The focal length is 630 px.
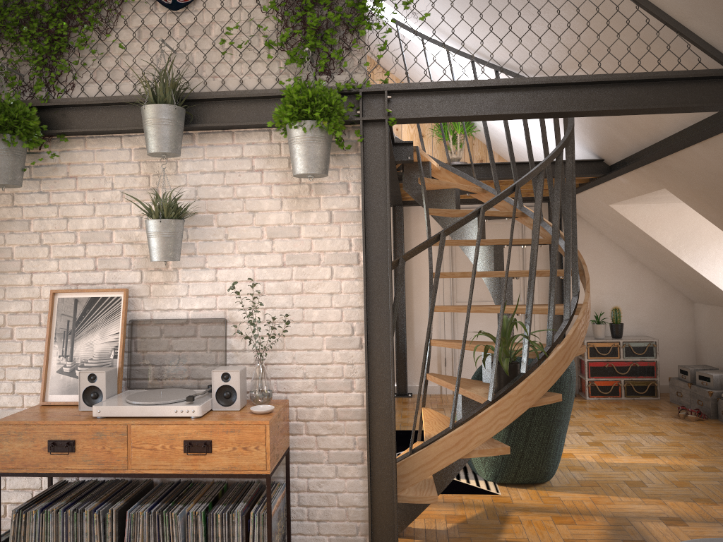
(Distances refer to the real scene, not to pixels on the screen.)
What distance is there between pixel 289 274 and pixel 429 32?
333cm

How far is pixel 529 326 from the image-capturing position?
136 inches

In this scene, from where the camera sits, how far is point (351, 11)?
3214 millimetres

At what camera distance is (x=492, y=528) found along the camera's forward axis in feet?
12.6

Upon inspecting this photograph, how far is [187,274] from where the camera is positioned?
3244 mm

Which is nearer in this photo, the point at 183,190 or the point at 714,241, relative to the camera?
the point at 183,190

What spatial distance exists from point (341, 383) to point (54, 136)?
78.7 inches

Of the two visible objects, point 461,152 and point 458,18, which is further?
point 461,152

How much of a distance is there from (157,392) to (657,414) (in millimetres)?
5465

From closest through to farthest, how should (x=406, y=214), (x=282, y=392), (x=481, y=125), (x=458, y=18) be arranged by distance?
(x=282, y=392) → (x=458, y=18) → (x=481, y=125) → (x=406, y=214)

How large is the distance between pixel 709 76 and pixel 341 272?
6.56ft

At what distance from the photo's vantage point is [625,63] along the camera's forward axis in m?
3.73

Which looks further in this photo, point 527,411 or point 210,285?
point 527,411

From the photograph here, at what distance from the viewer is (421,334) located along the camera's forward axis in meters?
7.83

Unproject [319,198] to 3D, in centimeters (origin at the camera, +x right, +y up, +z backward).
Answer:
(-21, 23, -320)

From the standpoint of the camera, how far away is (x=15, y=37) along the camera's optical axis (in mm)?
3305

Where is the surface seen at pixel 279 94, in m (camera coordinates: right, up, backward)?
(-0.40, 0.74, -3.08)

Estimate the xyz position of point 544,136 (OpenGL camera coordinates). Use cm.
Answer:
(137, 81, -469)

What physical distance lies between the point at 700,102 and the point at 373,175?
161 cm

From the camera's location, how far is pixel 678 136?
4.02 metres

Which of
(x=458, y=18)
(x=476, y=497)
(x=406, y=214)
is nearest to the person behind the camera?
(x=476, y=497)

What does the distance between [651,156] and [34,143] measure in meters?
3.89

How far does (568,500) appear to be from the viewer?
13.9 ft
